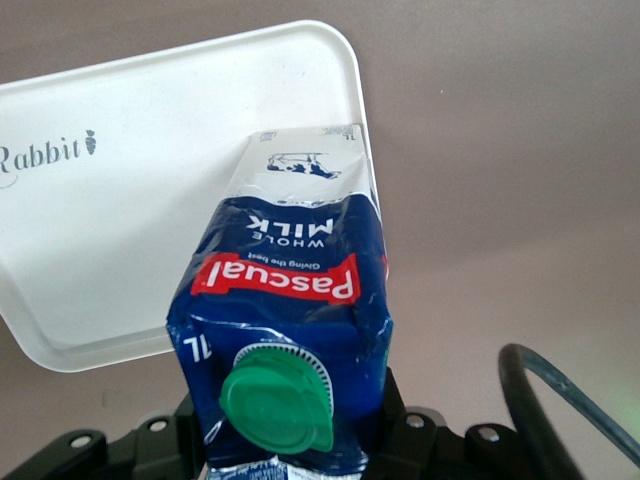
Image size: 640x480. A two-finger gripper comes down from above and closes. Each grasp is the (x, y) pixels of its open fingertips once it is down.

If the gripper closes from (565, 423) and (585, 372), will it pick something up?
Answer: Yes

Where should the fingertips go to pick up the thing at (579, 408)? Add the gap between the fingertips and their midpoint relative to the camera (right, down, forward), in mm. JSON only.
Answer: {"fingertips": [[562, 408], [593, 385]], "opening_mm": 36, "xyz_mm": [246, 150, 370]}

